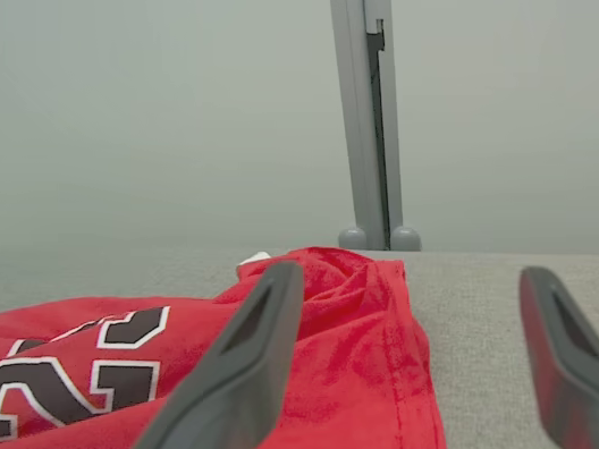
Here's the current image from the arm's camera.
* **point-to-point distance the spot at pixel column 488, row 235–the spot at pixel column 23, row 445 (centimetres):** 56.0
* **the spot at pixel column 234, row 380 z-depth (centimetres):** 8.2
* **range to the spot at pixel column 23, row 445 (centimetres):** 25.1
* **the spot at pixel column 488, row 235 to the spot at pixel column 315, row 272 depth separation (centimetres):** 32.4
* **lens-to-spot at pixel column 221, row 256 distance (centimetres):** 46.3
